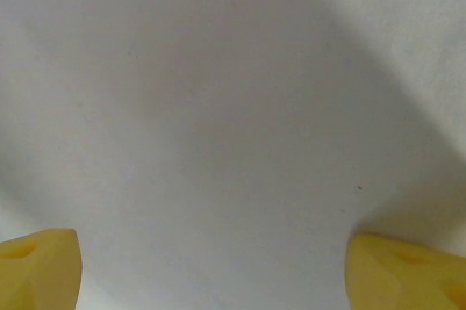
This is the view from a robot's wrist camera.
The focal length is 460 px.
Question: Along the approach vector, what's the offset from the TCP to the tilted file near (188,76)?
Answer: roughly 14 mm

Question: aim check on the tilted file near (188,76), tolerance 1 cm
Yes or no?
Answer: no

